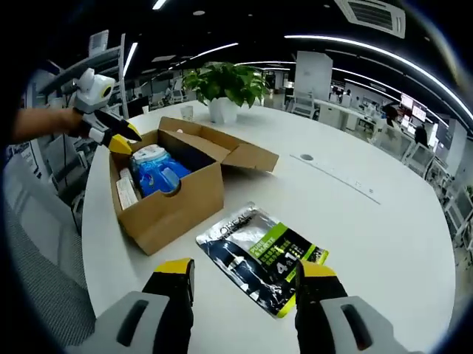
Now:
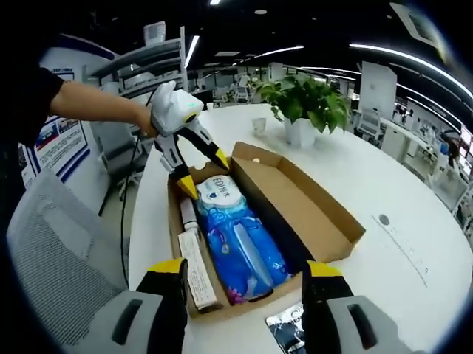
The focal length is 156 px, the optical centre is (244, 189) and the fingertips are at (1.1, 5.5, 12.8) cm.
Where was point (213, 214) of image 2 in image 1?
[144, 166]
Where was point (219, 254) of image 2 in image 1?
[148, 188]
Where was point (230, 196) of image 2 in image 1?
[156, 151]
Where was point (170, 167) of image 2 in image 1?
[100, 132]
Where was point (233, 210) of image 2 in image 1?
[159, 159]
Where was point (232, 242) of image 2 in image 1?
[156, 175]
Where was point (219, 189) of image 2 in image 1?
[149, 151]
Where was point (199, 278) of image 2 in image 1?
[129, 199]
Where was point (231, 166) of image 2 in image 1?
[158, 135]
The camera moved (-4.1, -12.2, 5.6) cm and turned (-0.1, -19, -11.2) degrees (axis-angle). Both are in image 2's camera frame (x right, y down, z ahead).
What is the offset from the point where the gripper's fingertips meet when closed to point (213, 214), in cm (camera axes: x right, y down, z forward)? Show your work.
Same point in image 1: (144, 166)
Lens distortion: too large to triangulate
Estimated depth ~ 26.3 cm
Right of the camera ~ -5.2 cm
Down from the camera ~ 4.4 cm
Offset = (right, down, depth) - fingertips = (-5.2, 4.4, 26.3) - (1.1, 5.5, 12.8) = (-6.3, -1.1, 13.5) cm
Would the fingertips close on that exact spot? no
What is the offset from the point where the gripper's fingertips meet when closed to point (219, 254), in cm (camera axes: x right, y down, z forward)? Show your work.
Same point in image 1: (148, 188)
Lens distortion: too large to triangulate
Estimated depth ~ 21.8 cm
Right of the camera ~ -3.7 cm
Down from the camera ~ 9.7 cm
Offset = (right, down, depth) - fingertips = (-3.7, 9.7, 21.8) - (1.1, 5.5, 12.8) = (-4.8, 4.2, 9.0) cm
Would the fingertips close on that exact spot? no
